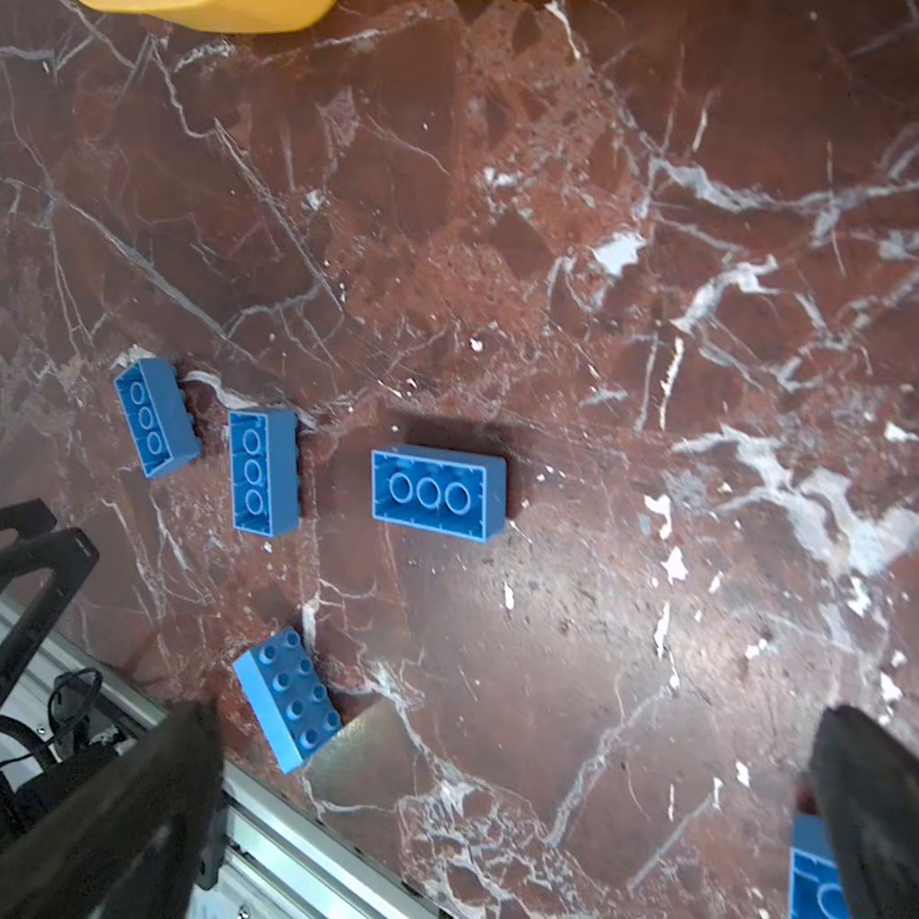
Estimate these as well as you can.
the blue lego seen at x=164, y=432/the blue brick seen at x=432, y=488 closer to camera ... the blue brick
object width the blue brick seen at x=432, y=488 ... 1.5 inches
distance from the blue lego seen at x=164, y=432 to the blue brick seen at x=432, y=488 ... 7.6 inches
